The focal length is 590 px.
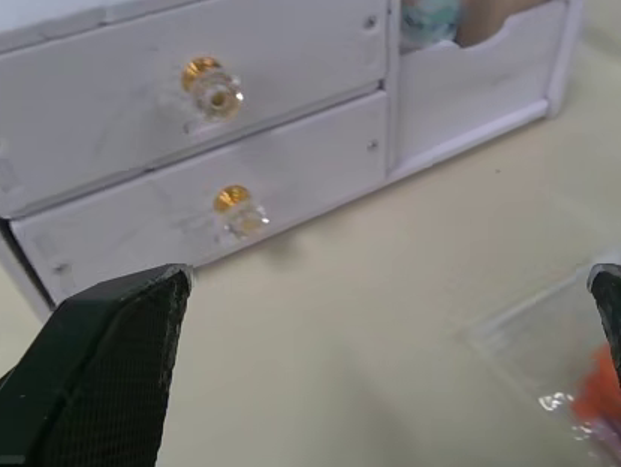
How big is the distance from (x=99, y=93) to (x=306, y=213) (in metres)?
0.105

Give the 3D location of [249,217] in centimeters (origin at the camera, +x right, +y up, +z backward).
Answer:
(-2.5, 0.7, -24.7)

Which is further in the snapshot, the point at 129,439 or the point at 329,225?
the point at 329,225

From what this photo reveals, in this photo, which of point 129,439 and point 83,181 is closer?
point 129,439

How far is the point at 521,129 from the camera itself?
0.323 m

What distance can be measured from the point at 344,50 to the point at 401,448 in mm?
145

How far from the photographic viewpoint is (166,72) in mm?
195

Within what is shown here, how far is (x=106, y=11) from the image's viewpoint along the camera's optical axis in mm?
179

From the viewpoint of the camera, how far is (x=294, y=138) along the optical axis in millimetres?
236

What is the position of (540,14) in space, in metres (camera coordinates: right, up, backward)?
(0.110, 0.105, -0.277)

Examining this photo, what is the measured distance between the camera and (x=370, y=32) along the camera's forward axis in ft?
0.736

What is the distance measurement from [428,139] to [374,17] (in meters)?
0.082

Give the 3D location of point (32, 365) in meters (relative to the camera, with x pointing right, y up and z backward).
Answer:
(-0.030, -0.014, -0.065)

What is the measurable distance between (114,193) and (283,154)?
0.219 ft

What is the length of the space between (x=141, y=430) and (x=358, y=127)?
19.1 cm

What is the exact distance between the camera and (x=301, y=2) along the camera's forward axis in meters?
0.204

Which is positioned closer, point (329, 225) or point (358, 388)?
point (358, 388)

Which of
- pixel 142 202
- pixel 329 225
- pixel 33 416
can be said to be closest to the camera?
pixel 33 416

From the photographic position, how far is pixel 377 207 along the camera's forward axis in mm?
285

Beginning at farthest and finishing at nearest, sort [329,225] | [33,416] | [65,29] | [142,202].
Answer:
[329,225]
[142,202]
[65,29]
[33,416]

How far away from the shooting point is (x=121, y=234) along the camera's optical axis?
0.735ft

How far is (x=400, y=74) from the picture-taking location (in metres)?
0.256

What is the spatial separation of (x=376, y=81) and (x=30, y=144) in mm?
130
